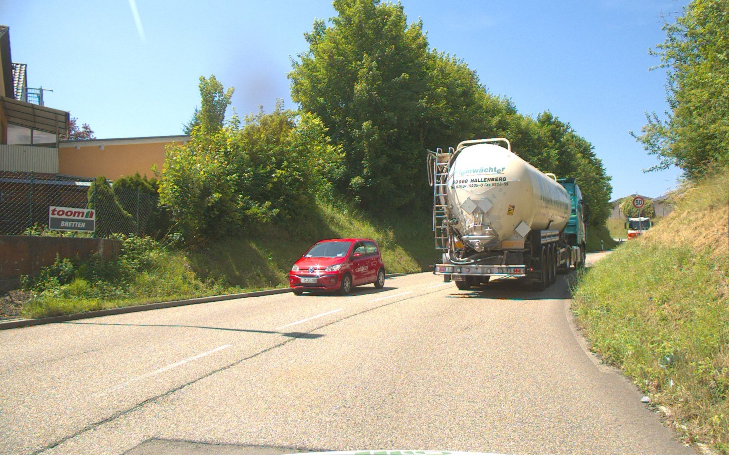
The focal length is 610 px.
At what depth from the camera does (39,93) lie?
30.6 meters

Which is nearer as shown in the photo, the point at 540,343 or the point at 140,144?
the point at 540,343

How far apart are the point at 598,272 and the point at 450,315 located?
504 centimetres

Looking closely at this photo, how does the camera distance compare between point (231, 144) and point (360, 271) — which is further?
point (231, 144)

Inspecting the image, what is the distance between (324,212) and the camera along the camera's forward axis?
1102 inches

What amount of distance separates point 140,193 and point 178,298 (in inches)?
155

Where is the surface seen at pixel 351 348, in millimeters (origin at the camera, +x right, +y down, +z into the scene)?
(-268, 1713, 8839)

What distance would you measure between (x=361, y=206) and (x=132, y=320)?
855 inches

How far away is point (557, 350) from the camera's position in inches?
332

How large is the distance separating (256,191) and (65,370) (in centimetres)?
1495

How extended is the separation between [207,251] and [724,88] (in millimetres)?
13793

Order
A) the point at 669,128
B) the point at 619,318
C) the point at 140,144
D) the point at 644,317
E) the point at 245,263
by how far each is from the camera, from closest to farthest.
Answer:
1. the point at 644,317
2. the point at 619,318
3. the point at 669,128
4. the point at 245,263
5. the point at 140,144

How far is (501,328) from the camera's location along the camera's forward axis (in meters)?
10.4

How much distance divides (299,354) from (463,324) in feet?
12.2

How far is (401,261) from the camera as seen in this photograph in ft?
95.1

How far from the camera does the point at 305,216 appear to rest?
24.9m

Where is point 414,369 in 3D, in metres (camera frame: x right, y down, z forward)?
(0.53, 1.69, 7.44)

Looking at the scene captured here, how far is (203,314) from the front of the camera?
12.8 metres

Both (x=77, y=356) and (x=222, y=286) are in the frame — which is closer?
(x=77, y=356)

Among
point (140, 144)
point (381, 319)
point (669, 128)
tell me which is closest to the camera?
point (381, 319)

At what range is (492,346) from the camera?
29.0 feet

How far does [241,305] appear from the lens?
47.7 feet

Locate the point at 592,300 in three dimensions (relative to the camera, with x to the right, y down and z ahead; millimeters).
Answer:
(3875, 1270, 10678)
